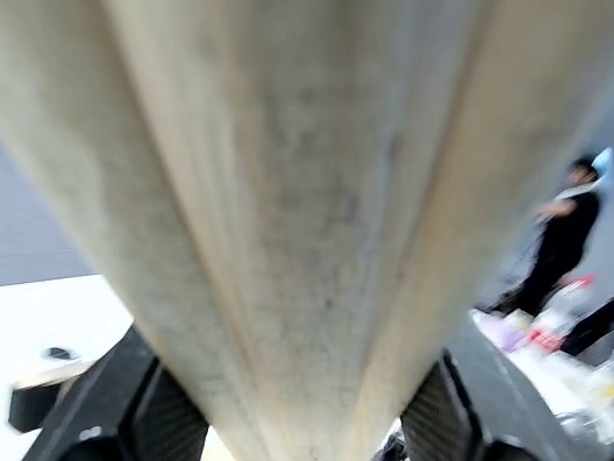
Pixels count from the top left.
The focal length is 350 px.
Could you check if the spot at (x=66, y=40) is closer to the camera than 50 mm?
Yes.
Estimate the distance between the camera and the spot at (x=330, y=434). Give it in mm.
72
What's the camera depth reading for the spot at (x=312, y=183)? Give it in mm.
35
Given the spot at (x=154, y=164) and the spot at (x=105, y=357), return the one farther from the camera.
spot at (x=105, y=357)
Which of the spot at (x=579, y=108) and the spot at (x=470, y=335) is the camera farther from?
spot at (x=470, y=335)
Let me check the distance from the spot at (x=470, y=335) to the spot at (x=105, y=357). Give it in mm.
64
